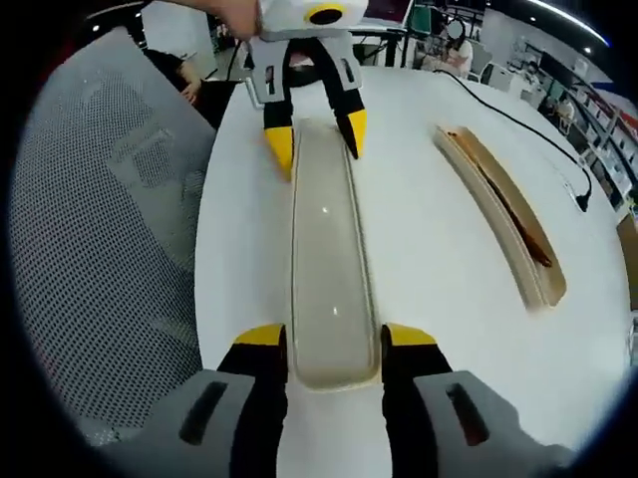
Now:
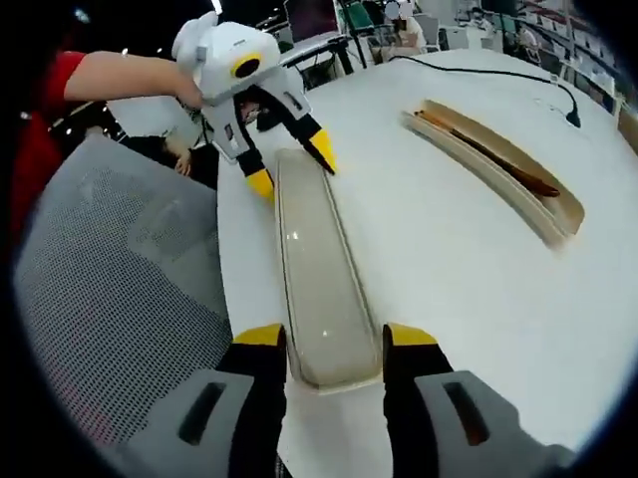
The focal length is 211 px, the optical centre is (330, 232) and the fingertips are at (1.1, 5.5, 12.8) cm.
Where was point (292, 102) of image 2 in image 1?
[346, 70]
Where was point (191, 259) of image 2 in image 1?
[166, 195]
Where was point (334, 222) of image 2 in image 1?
[350, 205]
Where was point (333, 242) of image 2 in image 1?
[346, 224]
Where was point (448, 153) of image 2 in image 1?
[466, 185]
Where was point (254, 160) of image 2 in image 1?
[284, 114]
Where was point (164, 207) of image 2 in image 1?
[156, 131]
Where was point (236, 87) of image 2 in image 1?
[300, 31]
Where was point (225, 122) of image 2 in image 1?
[269, 63]
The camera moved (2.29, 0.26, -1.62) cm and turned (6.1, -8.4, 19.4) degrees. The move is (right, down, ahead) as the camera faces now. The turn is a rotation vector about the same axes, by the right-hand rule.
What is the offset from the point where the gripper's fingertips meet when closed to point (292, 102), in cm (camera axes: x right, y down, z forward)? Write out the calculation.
Same point in image 1: (346, 70)
Lens distortion: too large to triangulate
Depth ≈ 17.5 cm
Right of the camera ≈ -3.7 cm
Down from the camera ≈ -12.7 cm
From the fingertips = (right, down, depth) - fingertips = (-3.7, -12.7, 17.5) - (1.1, 5.5, 12.8) = (-4.8, -18.2, 4.7) cm
Would the fingertips close on that exact spot? no
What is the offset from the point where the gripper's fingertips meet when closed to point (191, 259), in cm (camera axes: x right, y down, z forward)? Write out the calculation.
Same point in image 1: (166, 195)
Lens distortion: too large to triangulate
Depth ≈ 21.4 cm
Right of the camera ≈ -16.7 cm
Down from the camera ≈ 3.3 cm
From the fingertips = (right, down, depth) - fingertips = (-16.7, 3.3, 21.4) - (1.1, 5.5, 12.8) = (-17.8, -2.2, 8.6) cm
Would the fingertips close on that exact spot? no
